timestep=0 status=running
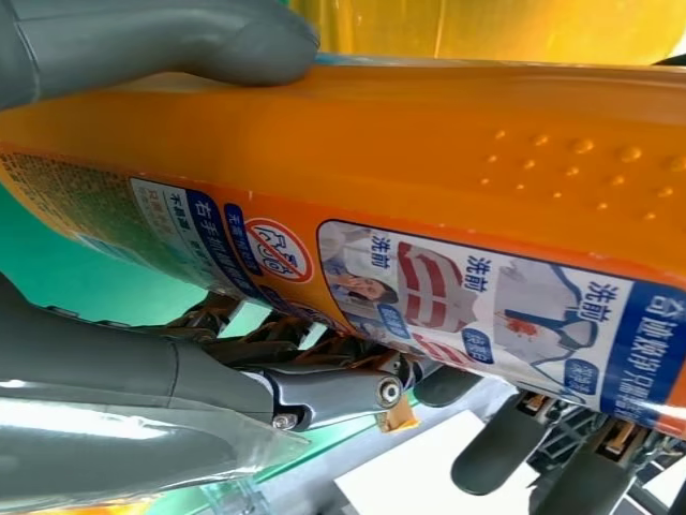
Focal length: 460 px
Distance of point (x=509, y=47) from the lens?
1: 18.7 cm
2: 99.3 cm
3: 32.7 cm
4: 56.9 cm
3
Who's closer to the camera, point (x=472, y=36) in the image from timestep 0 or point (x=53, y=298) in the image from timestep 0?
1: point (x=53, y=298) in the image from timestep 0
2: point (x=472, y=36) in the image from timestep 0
1
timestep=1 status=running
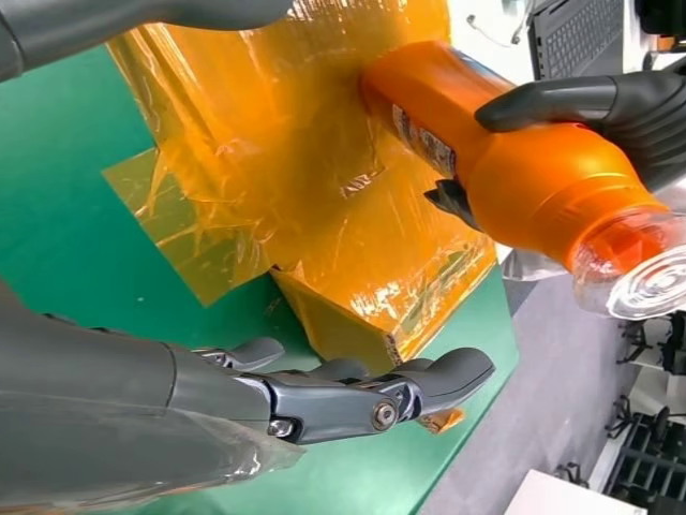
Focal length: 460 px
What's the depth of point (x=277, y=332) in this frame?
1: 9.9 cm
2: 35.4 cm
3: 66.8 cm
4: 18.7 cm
2
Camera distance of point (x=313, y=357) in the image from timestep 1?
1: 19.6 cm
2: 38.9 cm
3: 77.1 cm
2
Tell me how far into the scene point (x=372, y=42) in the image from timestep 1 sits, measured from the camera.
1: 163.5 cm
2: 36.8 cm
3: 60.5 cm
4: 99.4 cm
2
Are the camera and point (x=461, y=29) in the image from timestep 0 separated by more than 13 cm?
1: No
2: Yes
2
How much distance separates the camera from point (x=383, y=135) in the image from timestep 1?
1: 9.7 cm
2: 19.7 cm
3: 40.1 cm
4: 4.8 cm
3
